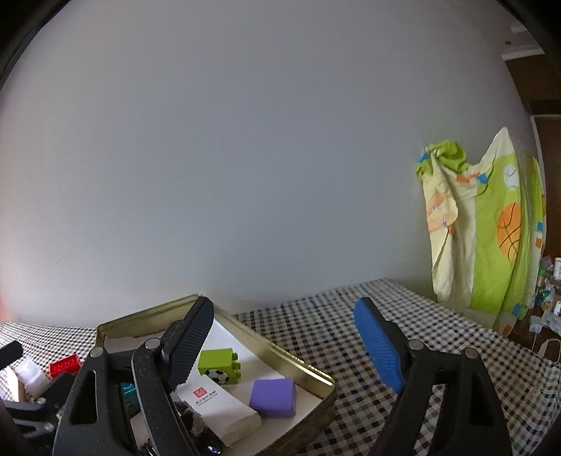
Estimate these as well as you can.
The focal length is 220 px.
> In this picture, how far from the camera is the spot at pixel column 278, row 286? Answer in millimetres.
382
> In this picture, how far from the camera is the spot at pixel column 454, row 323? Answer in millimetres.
223
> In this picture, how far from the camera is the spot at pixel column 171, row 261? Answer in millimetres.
321
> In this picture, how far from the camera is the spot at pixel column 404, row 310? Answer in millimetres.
296
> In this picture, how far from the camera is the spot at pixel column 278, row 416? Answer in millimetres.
140
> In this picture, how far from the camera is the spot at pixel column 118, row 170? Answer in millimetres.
262
